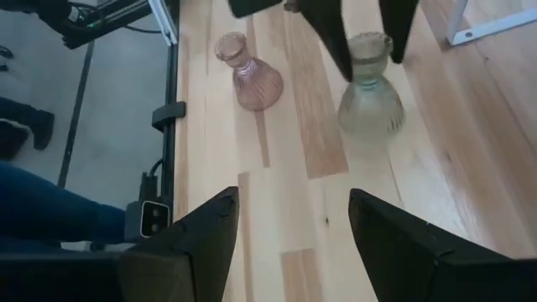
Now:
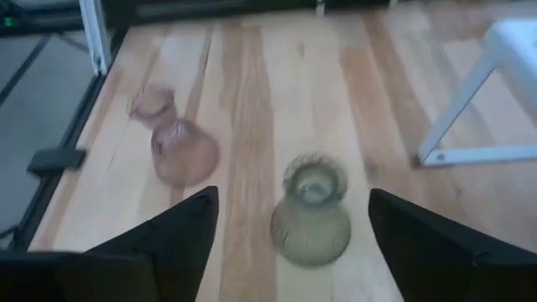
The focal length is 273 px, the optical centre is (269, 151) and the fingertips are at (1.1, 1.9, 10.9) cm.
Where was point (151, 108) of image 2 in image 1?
[231, 51]
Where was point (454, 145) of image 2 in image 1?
[481, 21]
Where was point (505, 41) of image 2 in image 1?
out of view
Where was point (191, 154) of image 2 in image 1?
[263, 84]
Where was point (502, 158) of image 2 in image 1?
[528, 20]
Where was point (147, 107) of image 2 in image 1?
[228, 51]
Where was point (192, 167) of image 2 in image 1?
[265, 94]
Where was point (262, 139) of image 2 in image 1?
[313, 61]
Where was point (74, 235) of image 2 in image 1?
[198, 158]
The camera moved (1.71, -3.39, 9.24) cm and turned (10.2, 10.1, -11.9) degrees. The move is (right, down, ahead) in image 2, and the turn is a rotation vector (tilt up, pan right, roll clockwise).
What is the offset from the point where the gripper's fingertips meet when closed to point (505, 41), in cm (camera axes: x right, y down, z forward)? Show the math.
In image 1: out of view, so can't triangulate
Depth ≈ 14.6 cm
Right of the camera ≈ 12.8 cm
Down from the camera ≈ -6.0 cm
Offset = (right, down, depth) − fingertips = (12.8, -6.0, 14.6) − (1.1, 1.9, 10.9) = (11.7, -7.9, 3.7) cm
If I closed now, would that point be between the fingertips? no
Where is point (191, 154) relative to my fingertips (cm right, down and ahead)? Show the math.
In image 1: (263, 84)
Lens distortion: small
With the camera's turn undone = (263, 84) rotated by (-10.2, -10.1, 11.9) degrees = (224, 128)
Shift in x = 224 − 191 = 33 px
Pixels from centre = 224 − 269 = -45 px
Depth = (focal length × move right − pixels from centre × move ahead) / shift = (273 × 1.71 − (-45) × 9.24) / 33 = (466.83 − (-415.8)) / 33 = 882.63 / 33 = 26.7 cm
Right of the camera = (x − centre x) × depth / focal length = (191 − 269) × 26.7 / 273 = -7.6 cm
Down from the camera = (y − centre y) × depth / focal length = (154 − 151) × 26.7 / 273 = 0.3 cm
Offset = (right, down, depth) − fingertips = (-7.6, 0.3, 26.7) − (1.1, 1.9, 10.9) = (-8.7, -1.6, 15.8) cm
If I closed now, would that point be between the fingertips? no
